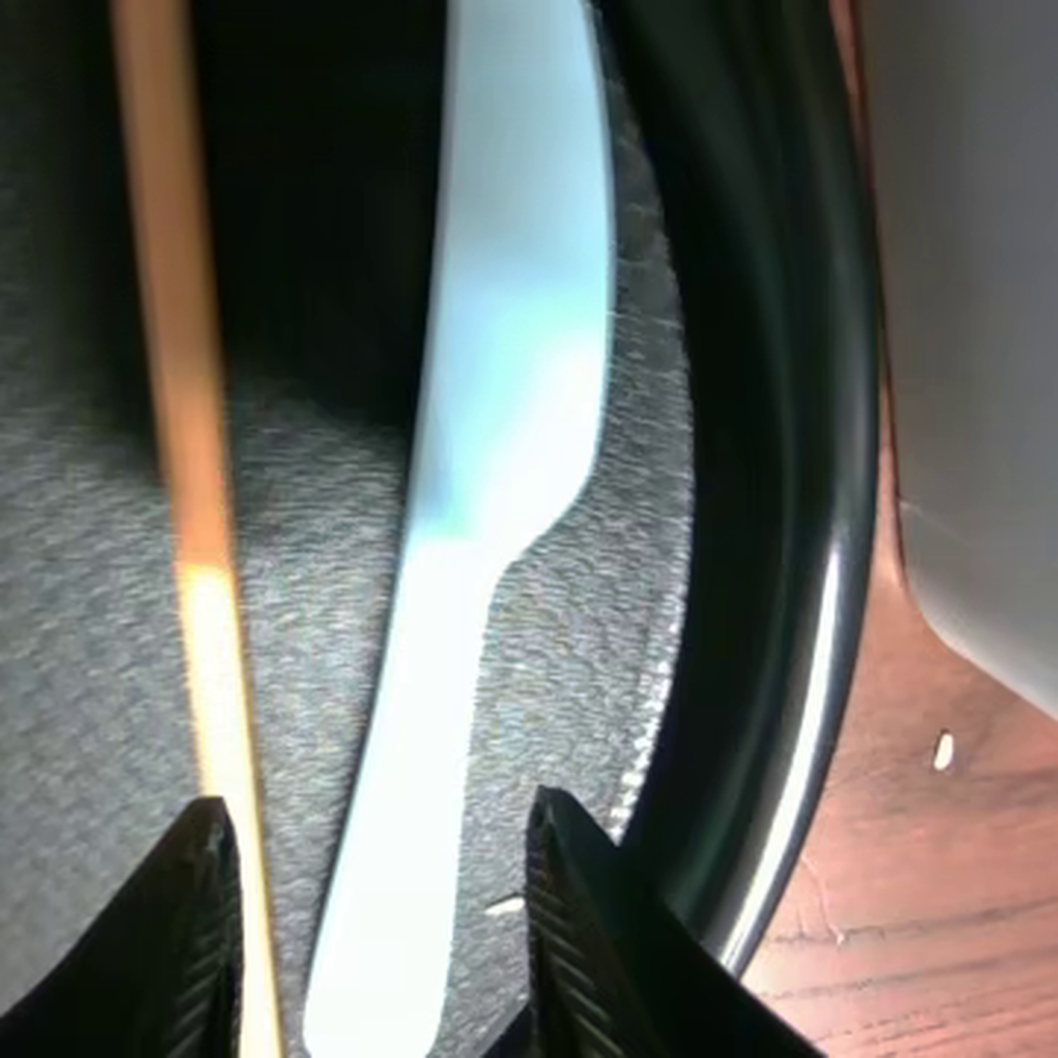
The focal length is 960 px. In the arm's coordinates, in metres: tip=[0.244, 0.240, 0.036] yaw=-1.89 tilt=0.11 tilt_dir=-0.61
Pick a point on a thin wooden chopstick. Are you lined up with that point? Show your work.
Thin wooden chopstick: at (160, 119)
Going straight down, the gripper lands at: (388, 682)
Error right in the picture ≈ -0.026 m
Error up in the picture ≈ 0.072 m
Picture right, in the arm's axes = (cos(yaw), sin(yaw)) = (cos(-1.89), sin(-1.89)) = (-0.314, -0.949)
Picture up, in the arm's axes = (-sin(yaw), cos(yaw)) = (0.949, -0.314)
Move = error right · picture right + error up · picture up = -0.026 · (-0.314, -0.949) + 0.072 · (0.949, -0.314) = (0.076, 0.002) m
Target = tip + move = (0.244, 0.240) + (0.076, 0.002) = (0.320, 0.242) m
Length of the move = √(0.076² + 0.002²) = 0.076 m
Lined up (within 0.02 m)? 0.076 ≥ 0.02, so no
